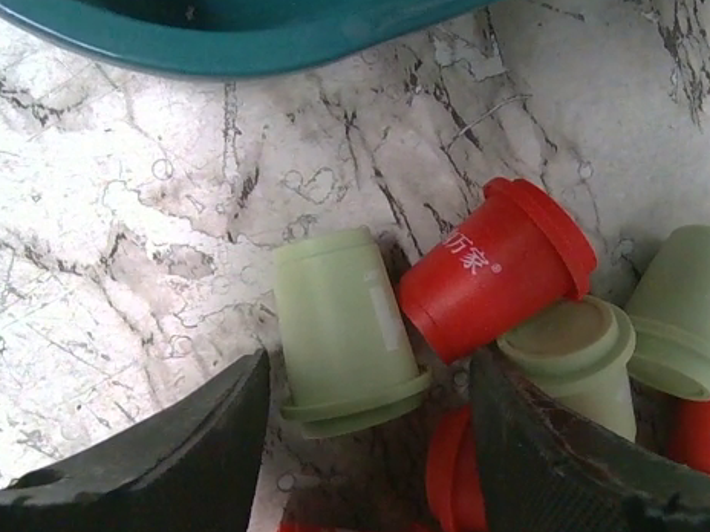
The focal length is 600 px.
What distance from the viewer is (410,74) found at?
15.7cm

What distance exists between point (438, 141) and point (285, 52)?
0.082 meters

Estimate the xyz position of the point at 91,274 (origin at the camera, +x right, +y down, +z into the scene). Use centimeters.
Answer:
(-6.1, 0.2, 14.2)

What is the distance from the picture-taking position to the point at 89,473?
7.6 cm

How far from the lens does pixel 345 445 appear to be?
0.161 meters

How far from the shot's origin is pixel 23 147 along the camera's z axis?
0.447 ft

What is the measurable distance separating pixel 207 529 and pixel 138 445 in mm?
20

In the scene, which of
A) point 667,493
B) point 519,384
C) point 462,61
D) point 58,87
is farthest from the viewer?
point 462,61

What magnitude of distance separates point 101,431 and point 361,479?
68 mm

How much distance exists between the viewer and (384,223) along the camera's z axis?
158mm

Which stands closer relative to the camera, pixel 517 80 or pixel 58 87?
pixel 58 87

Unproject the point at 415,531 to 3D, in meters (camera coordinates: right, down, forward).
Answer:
(0.016, 0.068, 0.151)

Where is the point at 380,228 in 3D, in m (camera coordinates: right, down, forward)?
(0.007, -0.010, 0.158)

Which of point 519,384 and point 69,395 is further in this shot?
point 69,395

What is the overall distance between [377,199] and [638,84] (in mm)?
87

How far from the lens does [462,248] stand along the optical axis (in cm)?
14.1

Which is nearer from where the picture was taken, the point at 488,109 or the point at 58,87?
the point at 58,87

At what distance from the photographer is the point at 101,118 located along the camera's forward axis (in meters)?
0.140

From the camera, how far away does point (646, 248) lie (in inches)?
7.08

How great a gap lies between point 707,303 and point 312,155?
4.31 inches

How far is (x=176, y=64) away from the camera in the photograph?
3.21 inches

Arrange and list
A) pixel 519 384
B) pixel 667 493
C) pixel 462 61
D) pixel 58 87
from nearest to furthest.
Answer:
pixel 667 493 → pixel 519 384 → pixel 58 87 → pixel 462 61

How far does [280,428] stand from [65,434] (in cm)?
5.2
